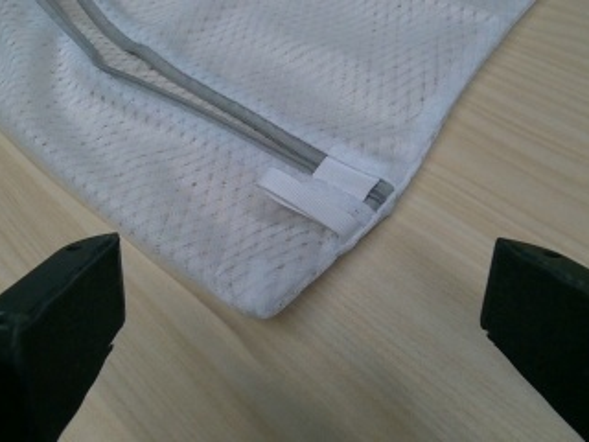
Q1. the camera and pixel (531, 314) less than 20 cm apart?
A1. Yes

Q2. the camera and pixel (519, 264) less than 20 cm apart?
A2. Yes

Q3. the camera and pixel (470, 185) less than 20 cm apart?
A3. Yes

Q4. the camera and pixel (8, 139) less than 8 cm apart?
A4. No

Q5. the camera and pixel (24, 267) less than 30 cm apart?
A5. Yes

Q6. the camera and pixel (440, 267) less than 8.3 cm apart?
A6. No

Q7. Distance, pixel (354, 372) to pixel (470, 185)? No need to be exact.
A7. 9 cm

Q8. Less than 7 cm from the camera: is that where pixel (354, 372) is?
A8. No

